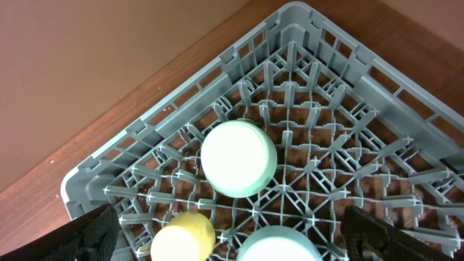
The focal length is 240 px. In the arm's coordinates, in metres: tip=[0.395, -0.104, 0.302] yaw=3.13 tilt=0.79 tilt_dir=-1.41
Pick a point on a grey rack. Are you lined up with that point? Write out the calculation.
Grey rack: pixel (295, 84)
Going straight down, the gripper lands at: (262, 216)
Error right in the picture ≈ 0.064 m
Error up in the picture ≈ 0.217 m
Picture right, in the arm's axes = (cos(yaw), sin(yaw)) = (cos(3.13), sin(3.13)) = (-1.000, 0.012)
Picture up, in the arm's axes = (-sin(yaw), cos(yaw)) = (-0.012, -1.000)
Move = error right × picture right + error up × picture up = 0.064 × (-1.000, 0.012) + 0.217 × (-0.012, -1.000) = (-0.067, -0.216) m
New position = tip + move = (0.395, -0.104) + (-0.067, -0.216) = (0.328, -0.320) m
Distance to move = √((-0.067)² + (-0.216)²) = 0.226 m
Lined up (within 0.02 m)? 0.226 ≥ 0.02, so no
